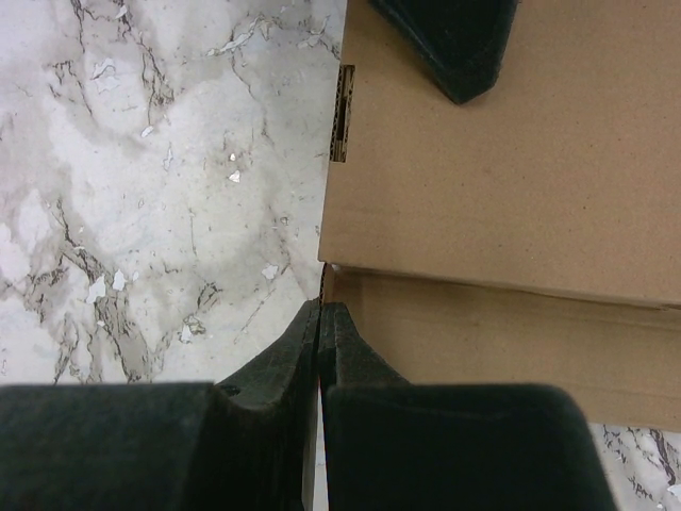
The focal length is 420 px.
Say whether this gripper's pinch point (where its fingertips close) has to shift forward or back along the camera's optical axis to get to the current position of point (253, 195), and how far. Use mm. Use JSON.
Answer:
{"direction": "forward", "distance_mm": 32}

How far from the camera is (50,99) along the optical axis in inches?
7.32

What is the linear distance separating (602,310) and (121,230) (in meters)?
0.199

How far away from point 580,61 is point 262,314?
146 millimetres

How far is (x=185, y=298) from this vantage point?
0.182m

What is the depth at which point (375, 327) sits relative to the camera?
0.163 meters

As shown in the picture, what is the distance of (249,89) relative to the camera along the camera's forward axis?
182 mm

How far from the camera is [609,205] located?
0.123 metres

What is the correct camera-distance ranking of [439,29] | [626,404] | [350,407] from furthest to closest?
1. [626,404]
2. [439,29]
3. [350,407]

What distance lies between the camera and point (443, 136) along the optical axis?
4.93 inches

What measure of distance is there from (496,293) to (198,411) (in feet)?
0.463

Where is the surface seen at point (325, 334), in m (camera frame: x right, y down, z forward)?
(-0.005, 0.020, 0.108)

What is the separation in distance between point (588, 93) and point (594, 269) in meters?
0.053

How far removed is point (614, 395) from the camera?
155 millimetres

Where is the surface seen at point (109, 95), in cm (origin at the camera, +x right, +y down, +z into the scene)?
(-10.4, -7.2, 18.5)

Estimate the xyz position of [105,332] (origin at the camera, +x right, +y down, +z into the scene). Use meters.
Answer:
(-0.105, 0.033, 0.184)

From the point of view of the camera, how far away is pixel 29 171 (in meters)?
0.186

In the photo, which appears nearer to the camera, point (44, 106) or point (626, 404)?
point (626, 404)

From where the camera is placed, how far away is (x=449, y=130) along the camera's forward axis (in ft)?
0.411

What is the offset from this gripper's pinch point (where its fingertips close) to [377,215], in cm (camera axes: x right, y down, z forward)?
(1.7, -3.1, -2.3)

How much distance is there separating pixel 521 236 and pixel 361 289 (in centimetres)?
6.3

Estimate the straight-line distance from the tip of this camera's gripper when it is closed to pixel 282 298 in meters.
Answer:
0.036

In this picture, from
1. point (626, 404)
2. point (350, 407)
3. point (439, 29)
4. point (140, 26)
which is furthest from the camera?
point (140, 26)

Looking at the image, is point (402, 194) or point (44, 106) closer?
point (402, 194)

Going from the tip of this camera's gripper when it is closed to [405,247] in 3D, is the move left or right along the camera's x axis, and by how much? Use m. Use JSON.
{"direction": "right", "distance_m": 0.026}

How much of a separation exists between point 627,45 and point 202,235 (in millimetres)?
166

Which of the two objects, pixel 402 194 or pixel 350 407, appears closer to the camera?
pixel 350 407
